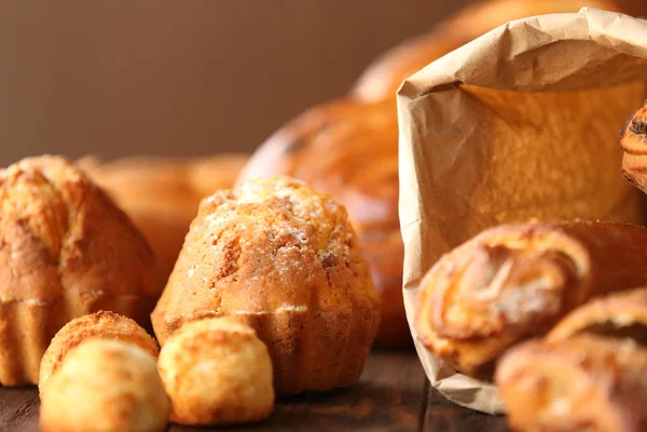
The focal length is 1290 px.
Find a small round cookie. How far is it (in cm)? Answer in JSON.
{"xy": [93, 331], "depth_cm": 43.7}
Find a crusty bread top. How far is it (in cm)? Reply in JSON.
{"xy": [269, 255], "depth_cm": 45.2}
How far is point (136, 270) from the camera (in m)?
0.50
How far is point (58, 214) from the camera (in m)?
0.49
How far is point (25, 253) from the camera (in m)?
0.48
